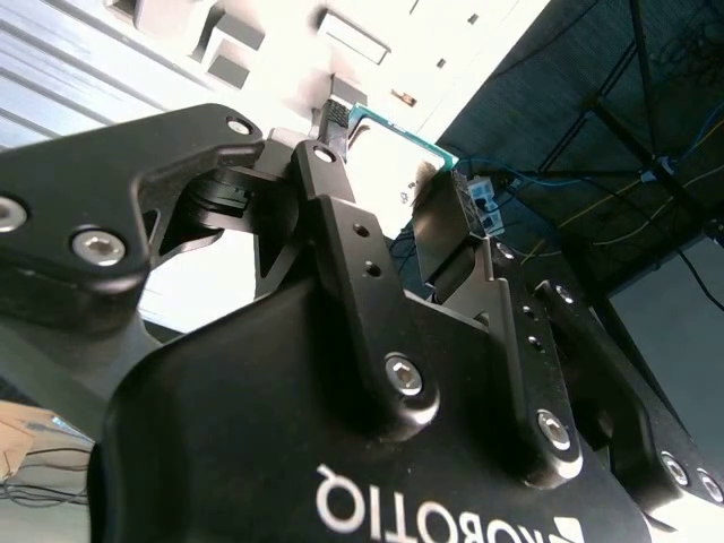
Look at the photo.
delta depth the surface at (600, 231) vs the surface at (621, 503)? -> 57.0 inches
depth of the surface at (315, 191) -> 3.9 inches
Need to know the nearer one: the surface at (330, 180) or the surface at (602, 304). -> The surface at (330, 180)
